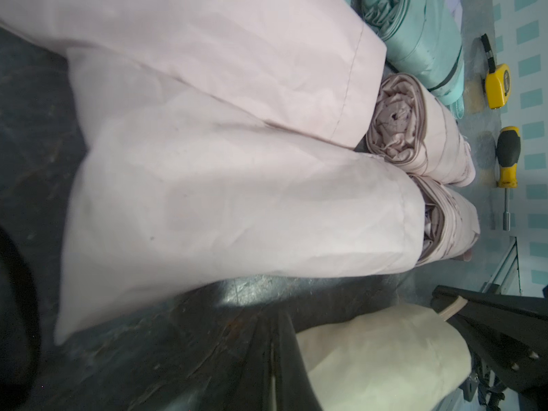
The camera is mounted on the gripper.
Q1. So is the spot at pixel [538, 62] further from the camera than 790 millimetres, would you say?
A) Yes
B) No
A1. B) No

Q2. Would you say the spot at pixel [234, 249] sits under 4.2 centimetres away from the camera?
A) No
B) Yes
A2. A) No

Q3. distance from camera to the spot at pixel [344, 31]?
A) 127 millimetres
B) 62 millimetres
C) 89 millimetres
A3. A) 127 millimetres

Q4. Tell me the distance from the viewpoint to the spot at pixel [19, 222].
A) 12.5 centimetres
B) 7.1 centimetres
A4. B) 7.1 centimetres

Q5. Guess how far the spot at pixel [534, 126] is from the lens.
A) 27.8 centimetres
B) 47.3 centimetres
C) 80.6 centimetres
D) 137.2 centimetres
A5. B) 47.3 centimetres

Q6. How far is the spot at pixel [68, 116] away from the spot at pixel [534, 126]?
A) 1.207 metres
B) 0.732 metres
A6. B) 0.732 metres

